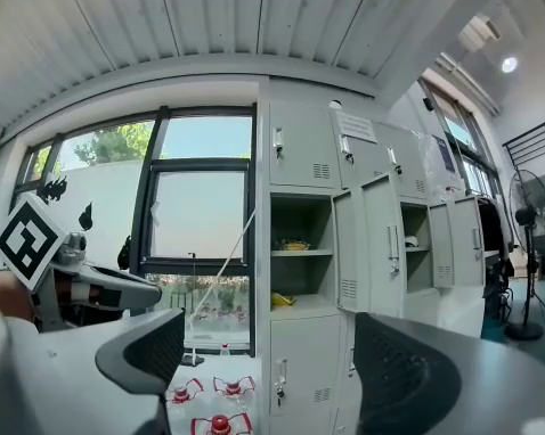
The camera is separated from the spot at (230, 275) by 1.172 m.
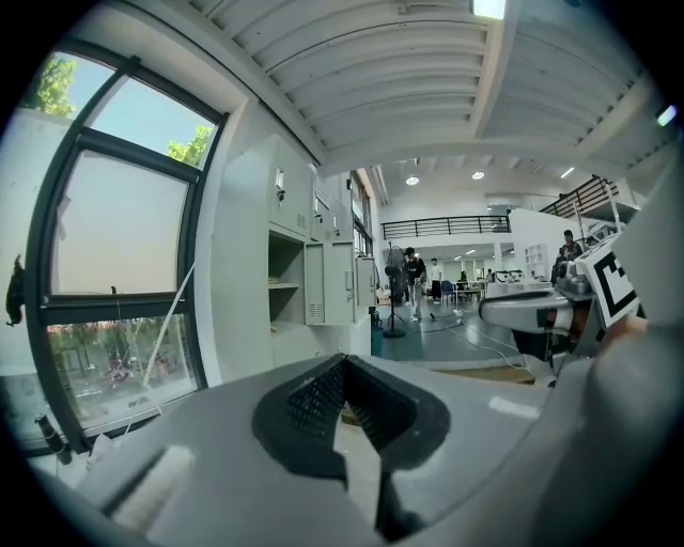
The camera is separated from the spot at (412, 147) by 1.451 m.
